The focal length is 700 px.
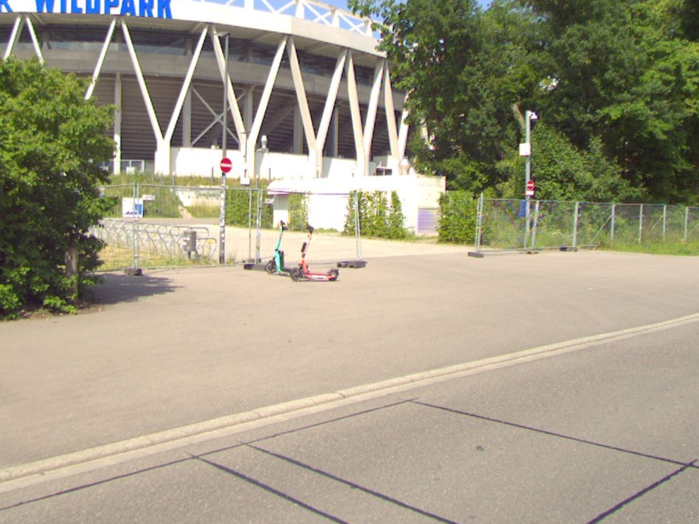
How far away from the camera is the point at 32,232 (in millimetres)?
9470

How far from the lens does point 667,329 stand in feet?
37.2

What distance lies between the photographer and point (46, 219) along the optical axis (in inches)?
391

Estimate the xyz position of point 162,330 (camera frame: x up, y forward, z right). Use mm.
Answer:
(-845, 8659, -2373)

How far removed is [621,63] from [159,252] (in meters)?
25.5

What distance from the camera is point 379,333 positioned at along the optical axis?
30.7ft

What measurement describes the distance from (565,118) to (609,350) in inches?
1365

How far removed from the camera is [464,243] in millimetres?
32094

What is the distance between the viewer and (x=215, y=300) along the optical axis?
11565 mm

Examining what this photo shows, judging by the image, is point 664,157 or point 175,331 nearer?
point 175,331

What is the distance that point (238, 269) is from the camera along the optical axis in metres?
17.3

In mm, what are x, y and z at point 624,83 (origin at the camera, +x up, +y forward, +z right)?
(8891, 38531, 13819)

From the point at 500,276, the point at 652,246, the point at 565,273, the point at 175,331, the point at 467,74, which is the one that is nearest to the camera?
the point at 175,331

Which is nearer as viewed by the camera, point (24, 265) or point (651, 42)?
point (24, 265)

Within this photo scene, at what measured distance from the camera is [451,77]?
2012 inches

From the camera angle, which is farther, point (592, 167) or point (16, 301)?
point (592, 167)

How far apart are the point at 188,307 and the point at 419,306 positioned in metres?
4.00

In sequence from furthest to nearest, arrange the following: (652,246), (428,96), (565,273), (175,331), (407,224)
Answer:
(428,96) → (407,224) → (652,246) → (565,273) → (175,331)

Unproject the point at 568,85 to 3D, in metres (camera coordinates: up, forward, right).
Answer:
(9.48, 41.11, 11.88)

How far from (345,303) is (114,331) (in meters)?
4.60

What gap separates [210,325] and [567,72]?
107 ft

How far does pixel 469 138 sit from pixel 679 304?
129 ft

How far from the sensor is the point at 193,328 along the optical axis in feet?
29.1
